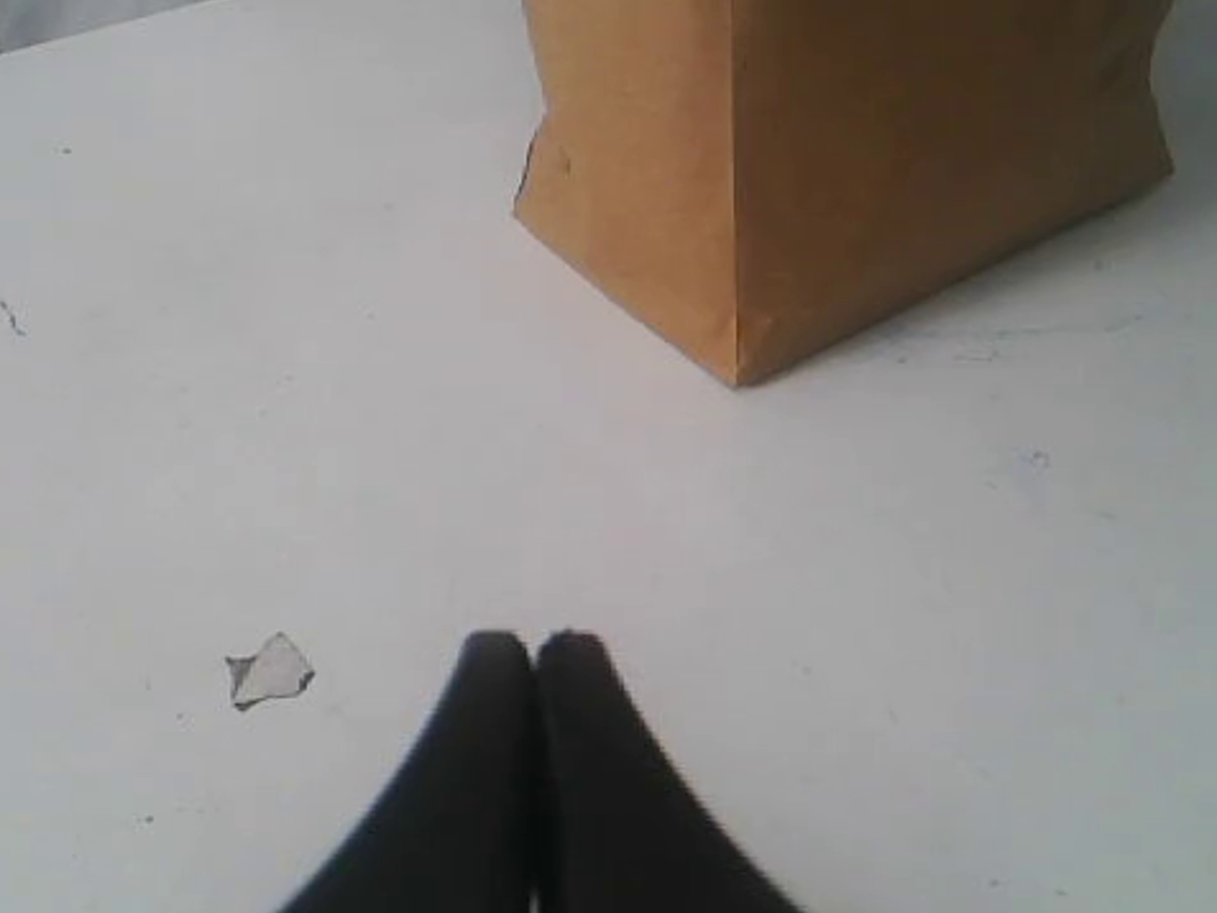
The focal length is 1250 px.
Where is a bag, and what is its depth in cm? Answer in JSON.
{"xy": [855, 62], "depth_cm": 35.2}
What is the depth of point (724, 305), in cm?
38.2
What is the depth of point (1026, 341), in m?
0.411
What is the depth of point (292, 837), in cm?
28.2
